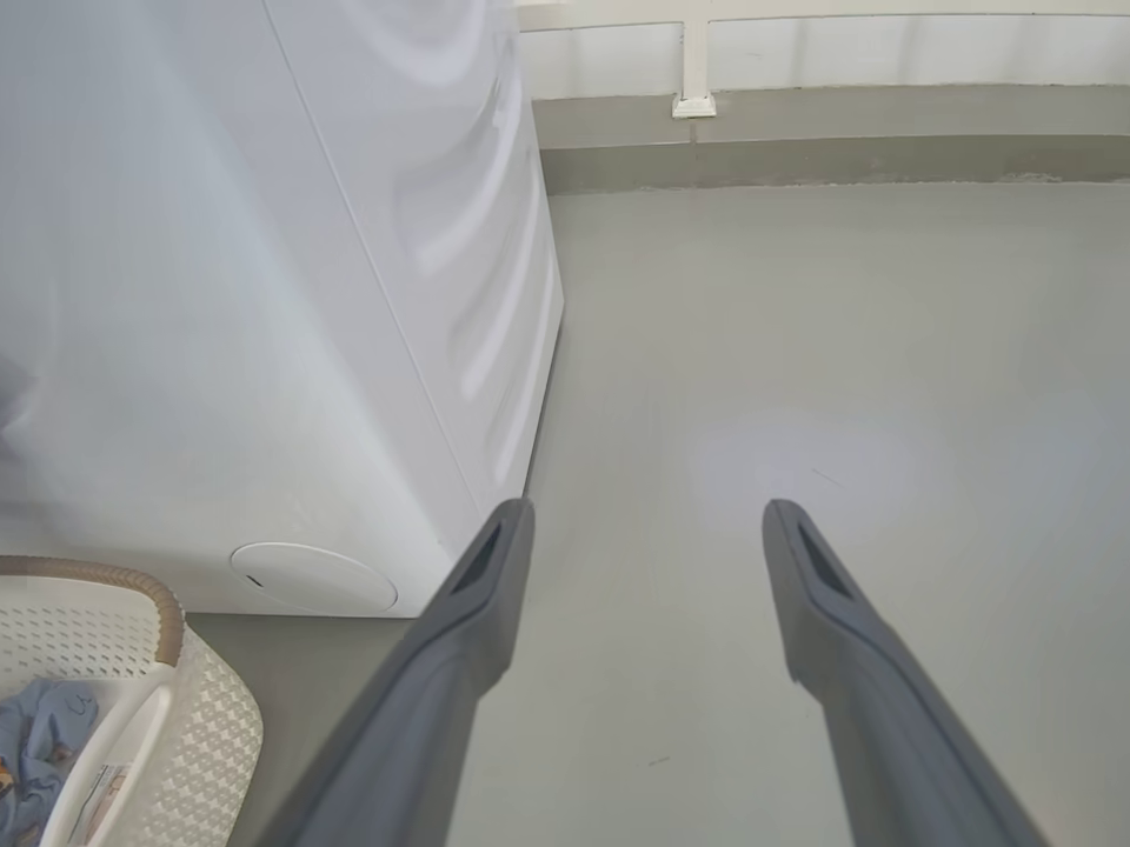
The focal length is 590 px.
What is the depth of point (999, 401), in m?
0.570
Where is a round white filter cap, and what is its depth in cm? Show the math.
Location: (313, 577)
Endpoints: (230, 560), (394, 601)
Apparent size = √((394 − 230)² + (601 − 560)²) = 169 px
Real size ≈ 10.5 cm
Depth = focal length × real size / apparent size = 590 × 10.5 / 169 = 36.7 cm
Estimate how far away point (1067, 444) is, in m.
0.525
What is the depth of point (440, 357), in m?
0.325
